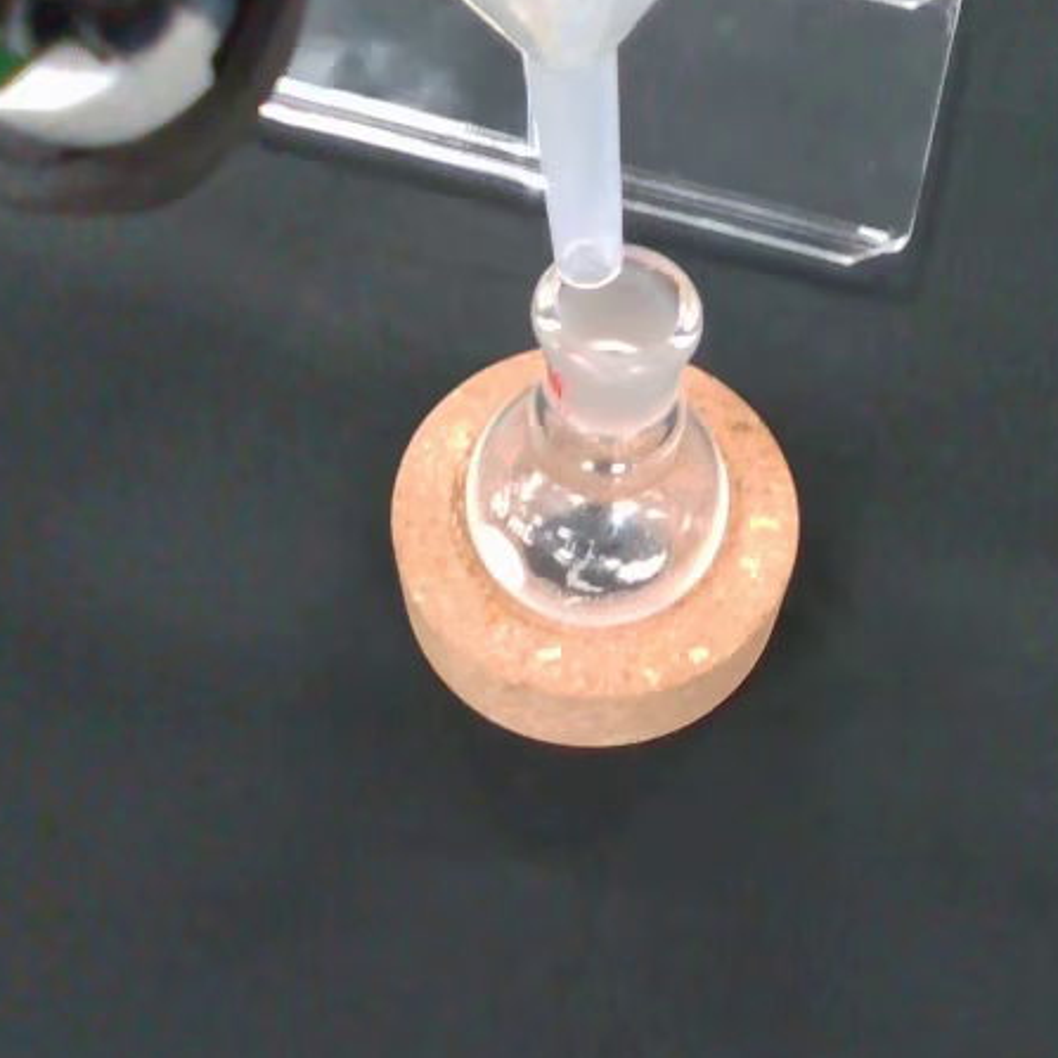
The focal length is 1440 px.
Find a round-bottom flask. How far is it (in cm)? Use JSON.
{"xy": [600, 479], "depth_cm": 25.0}
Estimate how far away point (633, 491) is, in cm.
25.5
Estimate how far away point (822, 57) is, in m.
0.378
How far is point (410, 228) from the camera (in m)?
0.340
